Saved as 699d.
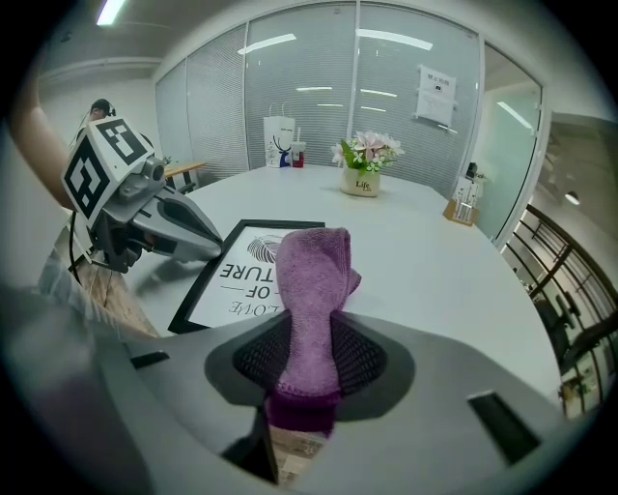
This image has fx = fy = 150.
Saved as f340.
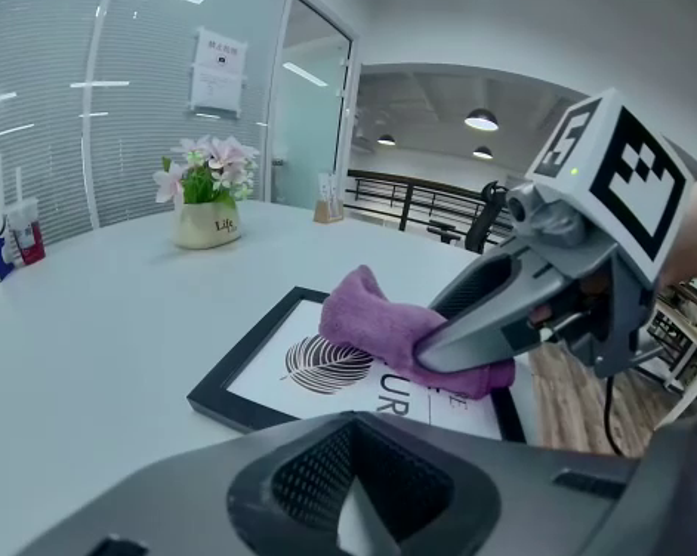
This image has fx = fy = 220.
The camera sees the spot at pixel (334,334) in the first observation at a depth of 0.094 meters.
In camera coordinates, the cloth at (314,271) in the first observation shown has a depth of 0.120 meters.
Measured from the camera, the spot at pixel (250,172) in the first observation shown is 0.679 meters away.
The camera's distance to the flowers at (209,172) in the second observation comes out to 0.294 meters.
